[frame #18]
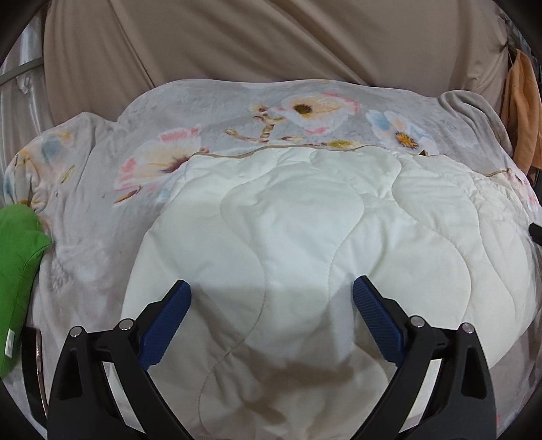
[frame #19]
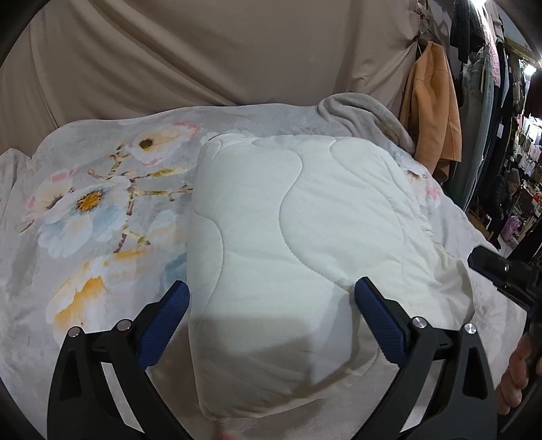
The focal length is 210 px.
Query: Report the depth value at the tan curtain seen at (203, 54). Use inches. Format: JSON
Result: {"estimate_in": 16.6}
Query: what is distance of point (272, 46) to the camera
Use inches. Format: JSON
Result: {"estimate_in": 18.1}
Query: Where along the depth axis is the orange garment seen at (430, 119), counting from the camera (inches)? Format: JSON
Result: {"estimate_in": 18.9}
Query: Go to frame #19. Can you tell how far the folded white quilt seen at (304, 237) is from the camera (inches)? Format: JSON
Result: {"estimate_in": 5.0}
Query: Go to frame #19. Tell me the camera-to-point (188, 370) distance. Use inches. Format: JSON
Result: {"estimate_in": 5.7}
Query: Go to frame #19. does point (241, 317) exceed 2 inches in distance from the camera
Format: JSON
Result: {"estimate": true}
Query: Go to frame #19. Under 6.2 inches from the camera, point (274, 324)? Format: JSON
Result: {"estimate": true}
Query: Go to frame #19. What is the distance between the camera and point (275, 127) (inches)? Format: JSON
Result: {"estimate_in": 20.0}
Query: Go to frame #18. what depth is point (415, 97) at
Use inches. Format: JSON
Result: {"estimate_in": 17.4}
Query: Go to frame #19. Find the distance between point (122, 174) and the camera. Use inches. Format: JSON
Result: {"estimate_in": 13.5}
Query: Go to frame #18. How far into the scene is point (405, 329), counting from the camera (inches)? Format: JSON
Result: {"estimate_in": 2.5}
